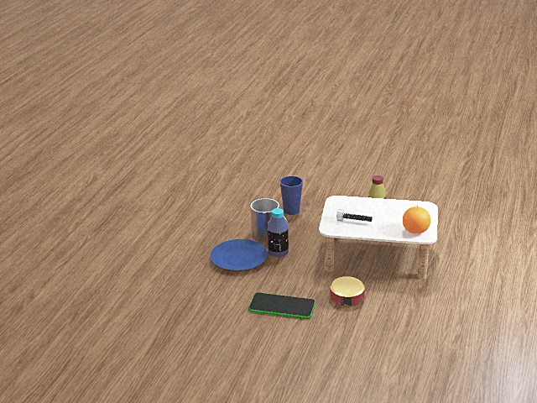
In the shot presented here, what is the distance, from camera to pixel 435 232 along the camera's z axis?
223.0 centimetres

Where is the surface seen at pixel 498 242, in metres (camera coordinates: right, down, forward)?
(0.624, 0.110, 2.404)

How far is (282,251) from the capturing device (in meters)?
2.356

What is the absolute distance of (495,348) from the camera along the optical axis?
2013mm

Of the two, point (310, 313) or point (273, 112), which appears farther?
point (273, 112)

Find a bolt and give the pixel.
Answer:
(352,217)

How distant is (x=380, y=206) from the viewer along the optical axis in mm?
2350

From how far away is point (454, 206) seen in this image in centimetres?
257.8

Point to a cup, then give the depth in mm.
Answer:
(291, 194), 2511 mm

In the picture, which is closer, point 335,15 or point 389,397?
point 389,397

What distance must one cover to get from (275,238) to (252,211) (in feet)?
0.370

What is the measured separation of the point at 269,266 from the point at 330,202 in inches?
9.37

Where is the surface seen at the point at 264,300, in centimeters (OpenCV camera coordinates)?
(-0.9, 24.2, 218.0)

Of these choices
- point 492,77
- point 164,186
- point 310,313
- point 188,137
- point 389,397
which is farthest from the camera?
point 492,77

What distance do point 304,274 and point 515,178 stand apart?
2.730 feet

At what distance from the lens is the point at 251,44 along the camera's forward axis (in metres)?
3.817

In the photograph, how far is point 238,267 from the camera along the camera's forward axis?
2303mm

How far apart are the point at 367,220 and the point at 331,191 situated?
42.0cm

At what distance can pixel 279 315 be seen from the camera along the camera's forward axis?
213.4 cm
